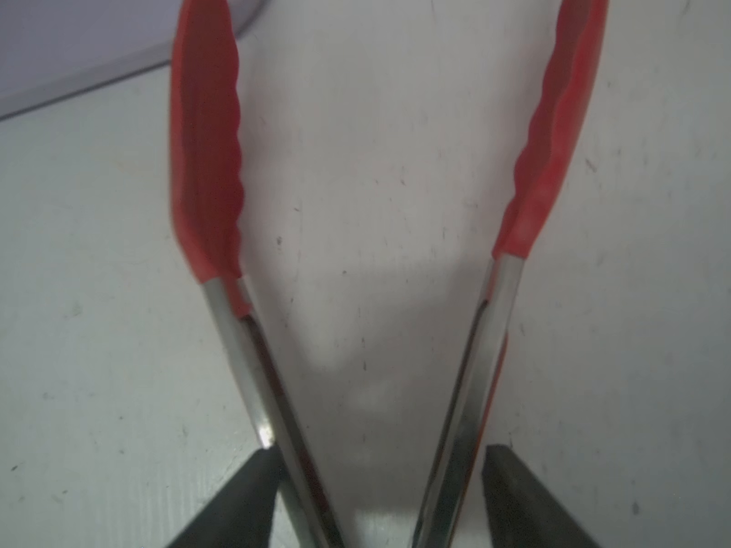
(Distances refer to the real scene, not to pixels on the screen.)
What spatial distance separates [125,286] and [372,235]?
4.07 inches

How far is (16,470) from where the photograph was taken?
125 mm

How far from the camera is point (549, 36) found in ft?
0.369

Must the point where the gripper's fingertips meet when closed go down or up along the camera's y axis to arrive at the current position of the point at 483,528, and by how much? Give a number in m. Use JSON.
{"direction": "down", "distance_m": 0.027}

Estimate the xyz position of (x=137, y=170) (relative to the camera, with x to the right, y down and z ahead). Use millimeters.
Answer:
(-95, -40, 126)

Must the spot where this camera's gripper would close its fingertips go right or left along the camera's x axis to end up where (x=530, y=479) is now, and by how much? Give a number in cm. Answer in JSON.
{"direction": "right", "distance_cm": 3.7}

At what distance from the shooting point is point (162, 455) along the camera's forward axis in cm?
11.8

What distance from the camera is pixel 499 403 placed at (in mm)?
104

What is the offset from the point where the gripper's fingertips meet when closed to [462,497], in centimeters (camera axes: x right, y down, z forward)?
(2.9, 1.5, 0.7)

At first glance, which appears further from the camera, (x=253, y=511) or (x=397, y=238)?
(x=397, y=238)

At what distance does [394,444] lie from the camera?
107mm

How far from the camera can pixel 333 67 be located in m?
0.119

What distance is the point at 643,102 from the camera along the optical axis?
0.107 meters

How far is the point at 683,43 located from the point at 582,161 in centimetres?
4.8

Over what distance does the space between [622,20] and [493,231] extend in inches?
3.17

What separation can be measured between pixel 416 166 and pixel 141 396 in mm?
136

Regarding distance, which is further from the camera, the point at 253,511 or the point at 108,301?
the point at 108,301

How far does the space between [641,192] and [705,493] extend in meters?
0.091

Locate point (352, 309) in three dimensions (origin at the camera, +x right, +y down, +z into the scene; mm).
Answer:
(-5, 13, 112)

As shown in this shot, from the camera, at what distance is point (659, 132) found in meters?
0.105

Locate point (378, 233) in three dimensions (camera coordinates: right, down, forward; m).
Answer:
(0.005, -0.014, 0.113)

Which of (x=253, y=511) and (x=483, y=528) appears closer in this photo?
(x=253, y=511)

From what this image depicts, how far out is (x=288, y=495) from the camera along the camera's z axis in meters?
0.097

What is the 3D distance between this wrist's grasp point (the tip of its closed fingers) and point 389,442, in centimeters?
1.6

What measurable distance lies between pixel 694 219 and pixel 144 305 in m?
0.198

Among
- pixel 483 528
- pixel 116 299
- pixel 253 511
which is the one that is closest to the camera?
pixel 253 511

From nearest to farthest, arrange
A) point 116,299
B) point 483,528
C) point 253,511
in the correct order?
1. point 253,511
2. point 483,528
3. point 116,299
